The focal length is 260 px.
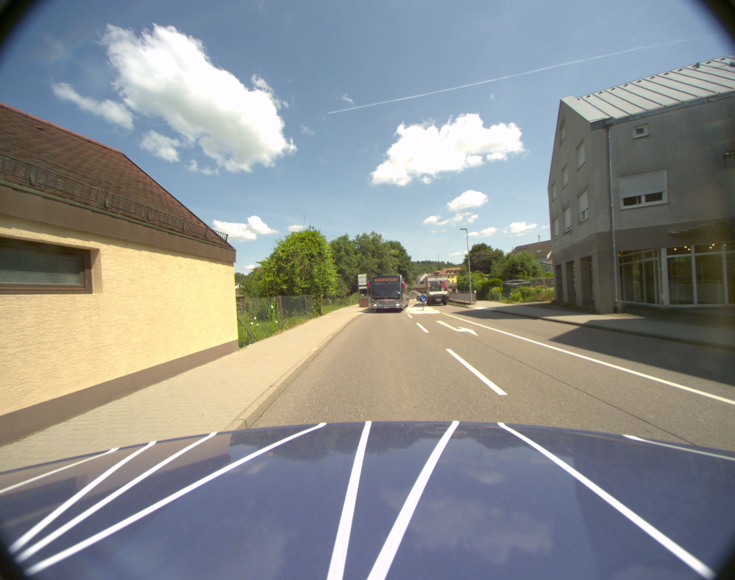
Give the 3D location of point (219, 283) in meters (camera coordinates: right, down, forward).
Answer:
(-3.51, -0.23, 6.06)

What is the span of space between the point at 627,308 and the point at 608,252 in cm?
446

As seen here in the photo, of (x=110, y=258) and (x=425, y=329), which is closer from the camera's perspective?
(x=110, y=258)

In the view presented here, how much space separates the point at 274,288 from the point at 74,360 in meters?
13.0

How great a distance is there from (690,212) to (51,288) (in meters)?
18.5

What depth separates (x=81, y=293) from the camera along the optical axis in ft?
11.1

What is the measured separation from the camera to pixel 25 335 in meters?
2.74

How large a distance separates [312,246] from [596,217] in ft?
48.7

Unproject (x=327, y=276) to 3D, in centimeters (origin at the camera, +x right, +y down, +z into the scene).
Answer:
(-264, -107, 1661)

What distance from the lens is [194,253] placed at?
5.23 meters

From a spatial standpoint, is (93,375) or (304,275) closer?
(93,375)

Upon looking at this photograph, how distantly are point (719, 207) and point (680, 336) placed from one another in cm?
712

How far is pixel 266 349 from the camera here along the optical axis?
7.32m

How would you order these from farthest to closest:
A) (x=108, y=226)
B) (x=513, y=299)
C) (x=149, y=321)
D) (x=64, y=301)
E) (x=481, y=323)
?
(x=513, y=299)
(x=481, y=323)
(x=149, y=321)
(x=108, y=226)
(x=64, y=301)

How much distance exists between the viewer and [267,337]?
923cm

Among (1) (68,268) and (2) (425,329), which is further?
(2) (425,329)

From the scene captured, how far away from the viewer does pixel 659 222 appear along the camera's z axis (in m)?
10.7

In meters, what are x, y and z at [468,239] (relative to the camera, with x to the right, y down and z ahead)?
(10.09, -5.47, 26.23)

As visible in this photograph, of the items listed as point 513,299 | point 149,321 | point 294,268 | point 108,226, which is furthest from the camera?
point 513,299

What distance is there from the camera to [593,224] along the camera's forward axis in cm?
1197

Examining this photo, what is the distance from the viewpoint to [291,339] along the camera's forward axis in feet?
29.5

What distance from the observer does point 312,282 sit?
16.2 meters

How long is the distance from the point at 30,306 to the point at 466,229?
2778 cm
